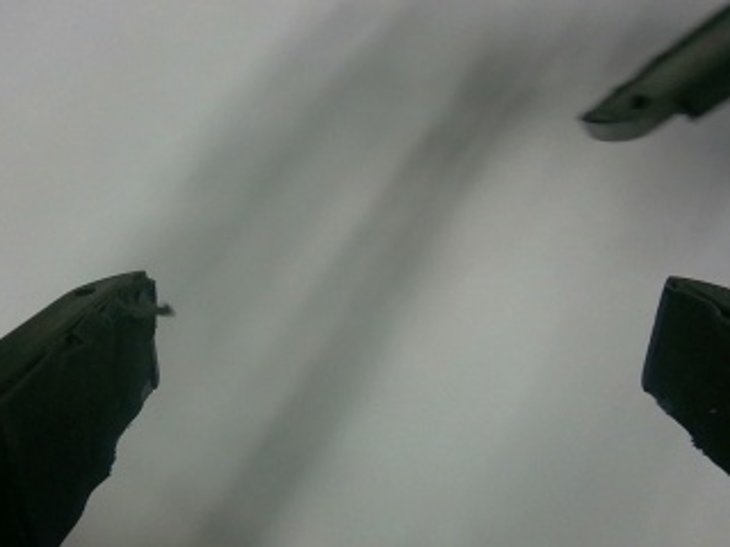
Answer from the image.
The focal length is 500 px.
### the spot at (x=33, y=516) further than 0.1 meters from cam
No

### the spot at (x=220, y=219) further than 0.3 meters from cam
No

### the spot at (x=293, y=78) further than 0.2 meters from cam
Yes

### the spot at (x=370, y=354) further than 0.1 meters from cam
Yes

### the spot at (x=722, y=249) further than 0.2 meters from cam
Yes

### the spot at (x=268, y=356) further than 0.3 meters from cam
No

